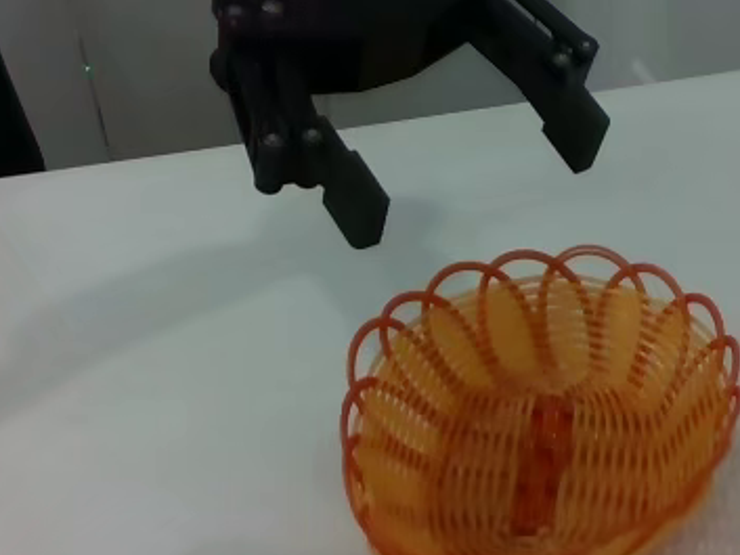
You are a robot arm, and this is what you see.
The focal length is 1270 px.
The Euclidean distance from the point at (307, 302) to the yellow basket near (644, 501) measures 223 mm.
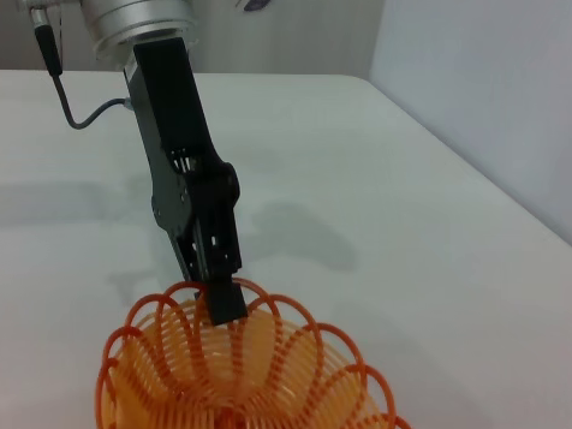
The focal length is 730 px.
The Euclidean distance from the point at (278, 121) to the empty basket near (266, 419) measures 456 mm.
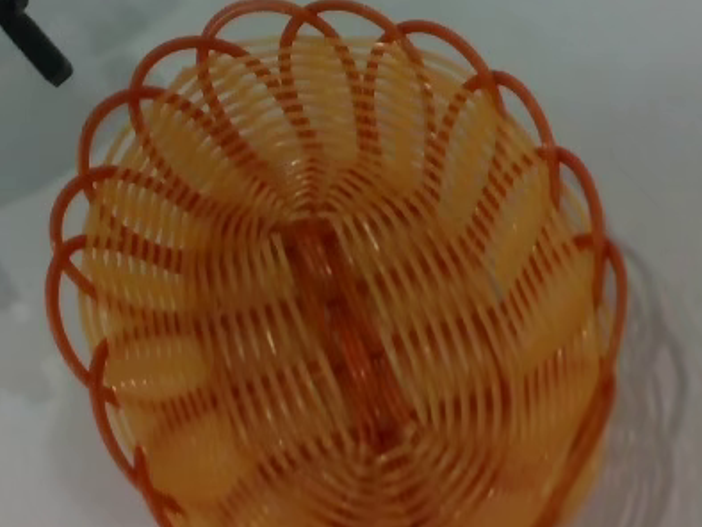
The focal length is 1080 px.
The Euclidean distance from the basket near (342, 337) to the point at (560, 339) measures 59 mm.
